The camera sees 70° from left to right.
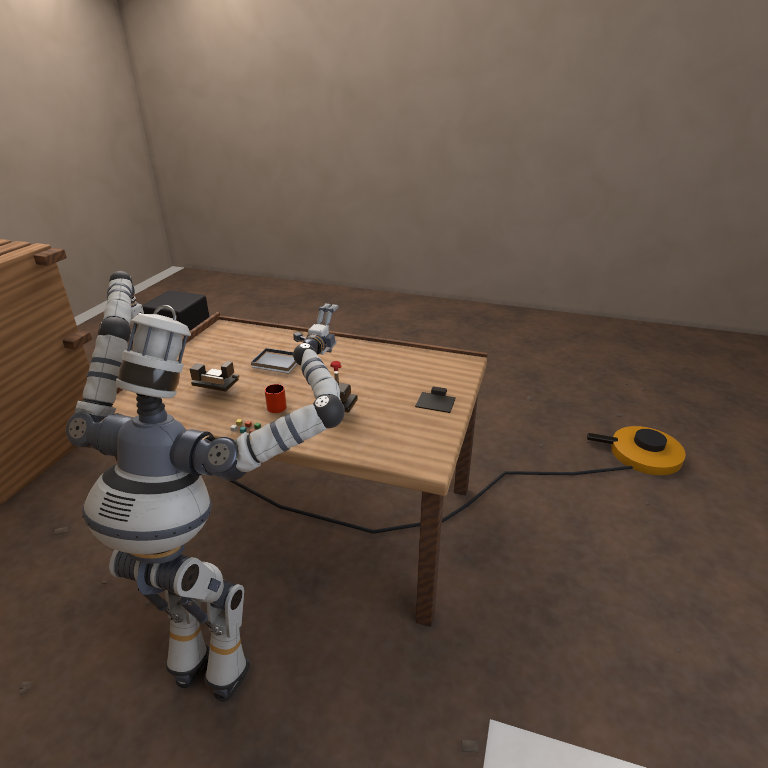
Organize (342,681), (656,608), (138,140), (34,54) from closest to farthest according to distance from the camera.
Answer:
1. (342,681)
2. (656,608)
3. (34,54)
4. (138,140)

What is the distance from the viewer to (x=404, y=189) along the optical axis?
4.708 m

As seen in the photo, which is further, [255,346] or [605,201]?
[605,201]

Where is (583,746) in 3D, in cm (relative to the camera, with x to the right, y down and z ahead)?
(65.9, 119.8, 180.2)

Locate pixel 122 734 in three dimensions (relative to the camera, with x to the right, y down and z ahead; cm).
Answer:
(-87.9, 117.9, 183.4)

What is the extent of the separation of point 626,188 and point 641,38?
983 mm

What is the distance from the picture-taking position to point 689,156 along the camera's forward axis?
397.3 cm

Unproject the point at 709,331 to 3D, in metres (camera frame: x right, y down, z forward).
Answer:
(2.678, -0.432, 4.486)

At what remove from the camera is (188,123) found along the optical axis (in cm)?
499.7

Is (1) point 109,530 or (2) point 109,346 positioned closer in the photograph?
(1) point 109,530

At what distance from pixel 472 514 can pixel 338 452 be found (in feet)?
3.603

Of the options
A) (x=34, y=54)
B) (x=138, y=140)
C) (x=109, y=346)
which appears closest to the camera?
(x=109, y=346)

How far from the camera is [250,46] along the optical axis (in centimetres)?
450.3

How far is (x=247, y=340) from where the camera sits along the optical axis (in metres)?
2.615

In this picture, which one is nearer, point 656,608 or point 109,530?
point 109,530

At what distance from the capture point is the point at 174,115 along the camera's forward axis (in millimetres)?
4999

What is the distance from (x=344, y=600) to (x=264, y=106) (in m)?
4.193

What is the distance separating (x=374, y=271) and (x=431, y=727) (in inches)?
158.03

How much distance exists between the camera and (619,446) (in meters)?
3.077

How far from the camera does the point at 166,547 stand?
55.68 inches

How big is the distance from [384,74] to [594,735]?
4445mm

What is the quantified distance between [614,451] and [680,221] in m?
2.197

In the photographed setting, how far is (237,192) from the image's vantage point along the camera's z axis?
17.043ft
